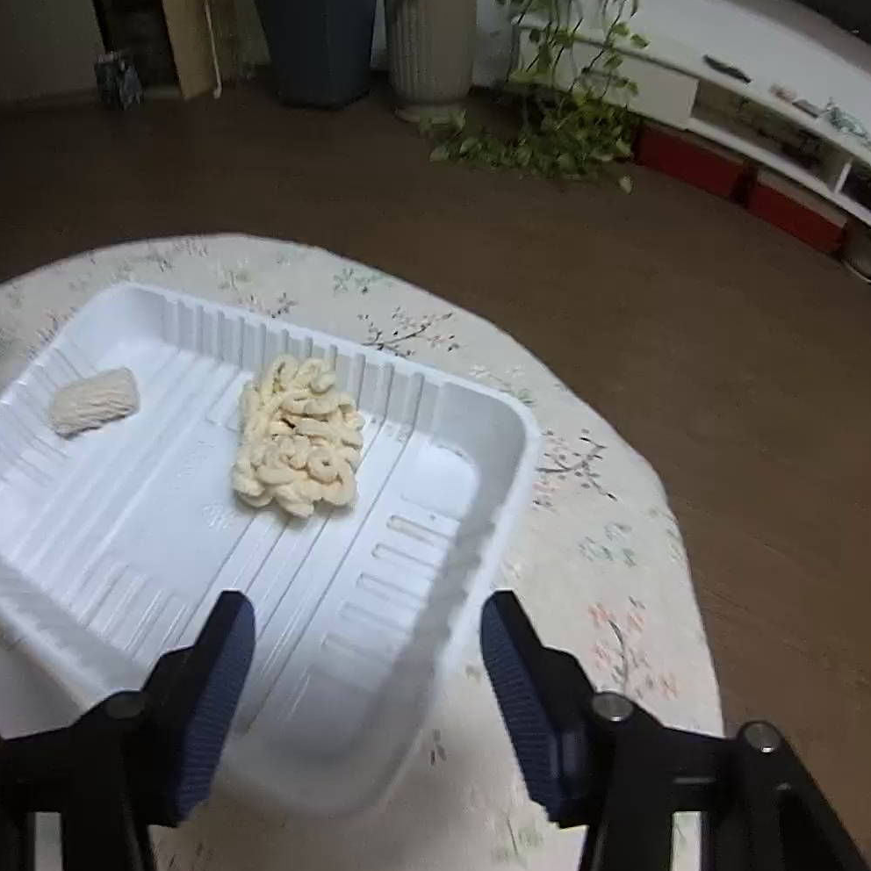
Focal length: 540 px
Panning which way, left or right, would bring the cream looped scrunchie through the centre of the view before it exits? Left
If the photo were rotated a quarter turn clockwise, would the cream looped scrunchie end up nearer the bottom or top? Top
